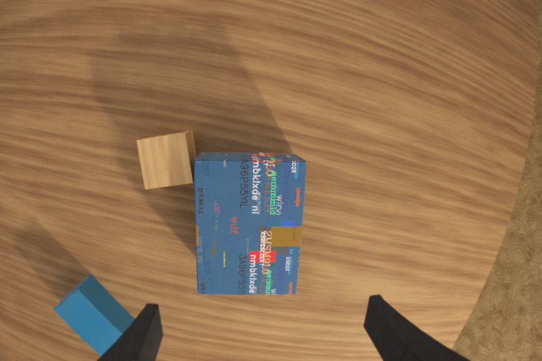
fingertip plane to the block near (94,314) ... 4.2 in
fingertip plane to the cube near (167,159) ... 4.1 in
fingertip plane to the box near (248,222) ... 3.6 in
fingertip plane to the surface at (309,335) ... 5.4 in
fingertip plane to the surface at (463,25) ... 5.3 in
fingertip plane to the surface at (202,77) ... 5.4 in
